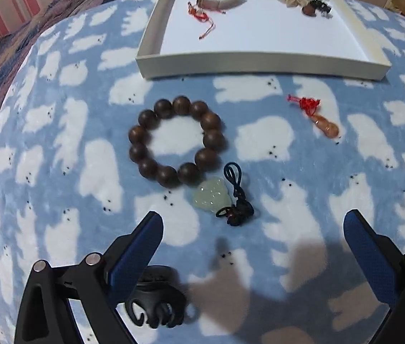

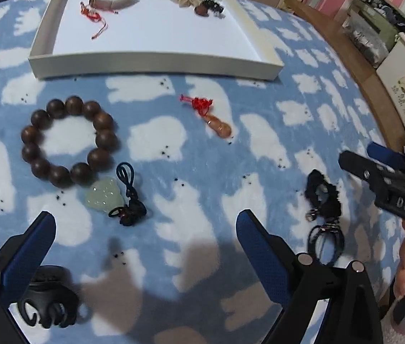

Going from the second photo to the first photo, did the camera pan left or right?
Left.
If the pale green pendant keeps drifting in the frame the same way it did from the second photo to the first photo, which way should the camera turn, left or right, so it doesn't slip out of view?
Right.
